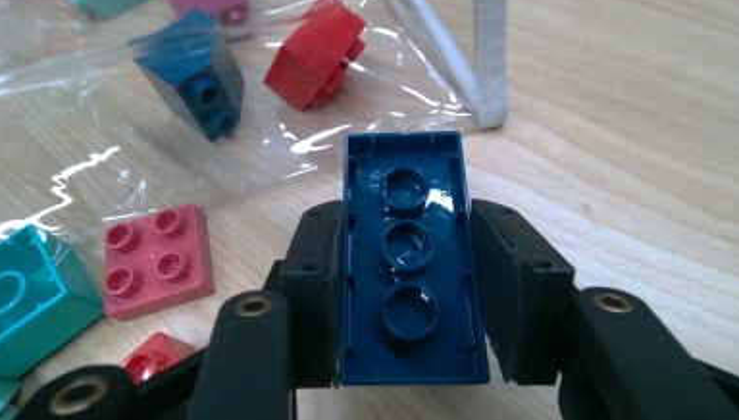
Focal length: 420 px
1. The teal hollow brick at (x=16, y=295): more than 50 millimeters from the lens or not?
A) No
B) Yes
B
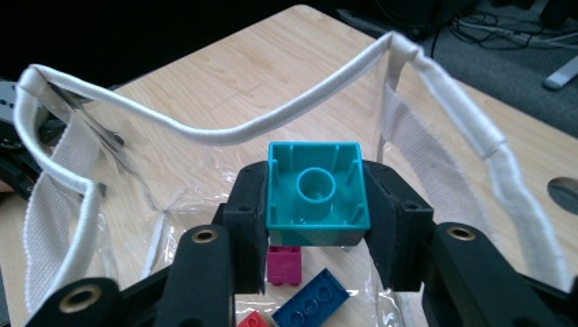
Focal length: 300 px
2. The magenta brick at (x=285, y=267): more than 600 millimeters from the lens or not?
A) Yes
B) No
B
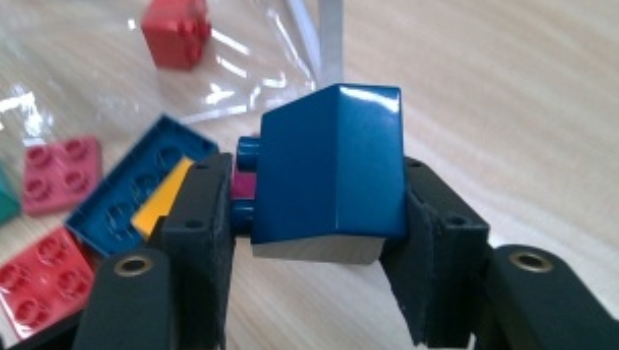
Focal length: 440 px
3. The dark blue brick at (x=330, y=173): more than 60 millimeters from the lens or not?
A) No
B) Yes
B
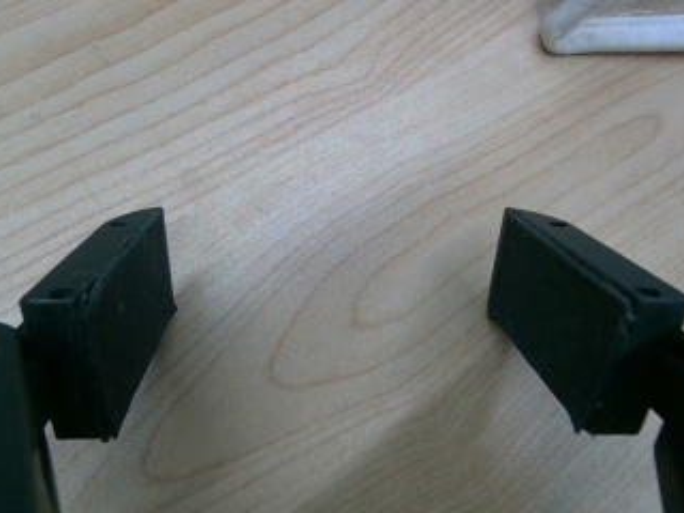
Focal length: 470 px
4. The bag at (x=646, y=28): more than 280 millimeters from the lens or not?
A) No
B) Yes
A
